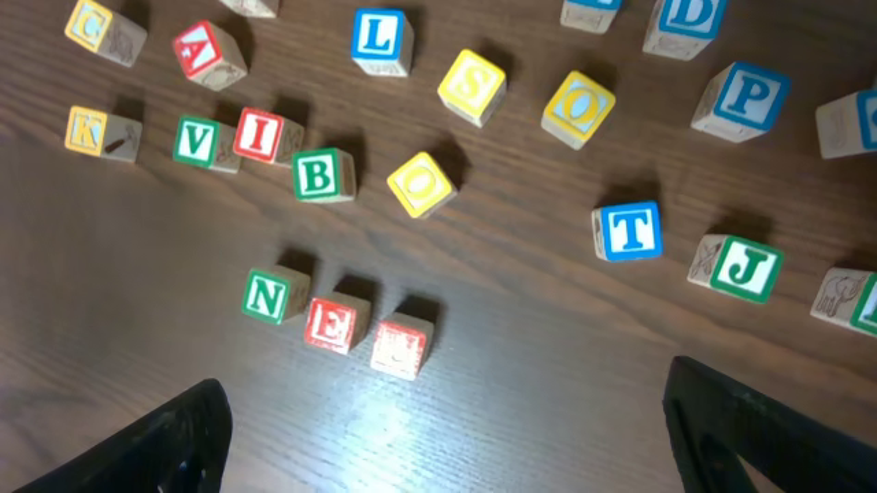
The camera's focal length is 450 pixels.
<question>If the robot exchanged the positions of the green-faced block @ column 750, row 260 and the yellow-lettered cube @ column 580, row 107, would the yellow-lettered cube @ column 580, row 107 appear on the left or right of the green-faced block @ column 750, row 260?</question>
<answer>right</answer>
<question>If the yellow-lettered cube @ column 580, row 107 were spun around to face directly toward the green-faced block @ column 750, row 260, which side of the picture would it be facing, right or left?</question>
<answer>right</answer>
